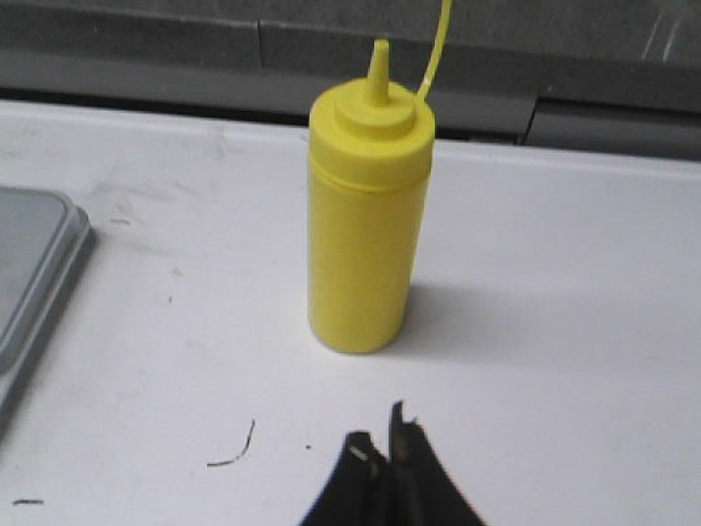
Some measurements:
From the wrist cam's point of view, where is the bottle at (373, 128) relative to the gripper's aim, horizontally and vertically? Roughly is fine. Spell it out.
Left zero centimetres, up four centimetres
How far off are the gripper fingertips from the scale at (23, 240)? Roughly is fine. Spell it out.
Thirty-seven centimetres
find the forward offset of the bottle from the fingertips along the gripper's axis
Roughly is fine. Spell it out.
Twenty centimetres
